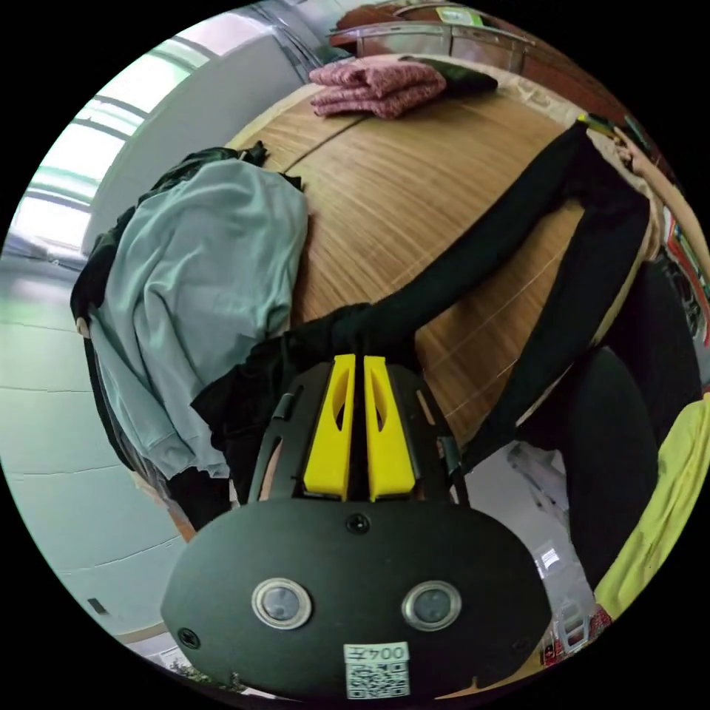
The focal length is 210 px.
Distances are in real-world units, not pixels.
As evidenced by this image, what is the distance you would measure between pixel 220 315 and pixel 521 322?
1.600 feet

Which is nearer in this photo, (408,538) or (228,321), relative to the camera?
(408,538)

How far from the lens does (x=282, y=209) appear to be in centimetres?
33.7

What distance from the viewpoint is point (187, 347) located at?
0.302 metres

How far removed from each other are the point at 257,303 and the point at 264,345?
0.253ft

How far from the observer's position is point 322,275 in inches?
14.45

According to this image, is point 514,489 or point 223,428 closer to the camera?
point 223,428

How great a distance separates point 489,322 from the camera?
26.1cm

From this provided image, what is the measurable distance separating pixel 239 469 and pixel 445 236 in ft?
1.657

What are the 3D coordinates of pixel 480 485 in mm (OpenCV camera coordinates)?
(529, 531, 708)

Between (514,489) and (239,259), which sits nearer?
(239,259)

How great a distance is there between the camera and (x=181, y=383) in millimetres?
284

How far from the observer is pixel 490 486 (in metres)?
0.694

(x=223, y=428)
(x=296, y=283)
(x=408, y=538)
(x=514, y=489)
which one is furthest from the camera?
(x=514, y=489)

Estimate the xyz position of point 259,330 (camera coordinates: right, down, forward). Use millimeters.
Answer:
(-169, -54, 338)

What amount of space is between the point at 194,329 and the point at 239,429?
0.198 m

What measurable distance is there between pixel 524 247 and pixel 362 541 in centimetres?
40.5

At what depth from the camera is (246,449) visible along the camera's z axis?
27.8cm

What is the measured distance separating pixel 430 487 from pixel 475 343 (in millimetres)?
261

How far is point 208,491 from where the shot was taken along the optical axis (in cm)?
35.7

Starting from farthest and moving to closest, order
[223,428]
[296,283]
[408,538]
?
[296,283], [223,428], [408,538]

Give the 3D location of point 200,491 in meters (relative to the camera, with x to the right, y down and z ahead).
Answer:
(-0.374, 0.309, 0.352)

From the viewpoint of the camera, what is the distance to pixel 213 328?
0.322 meters
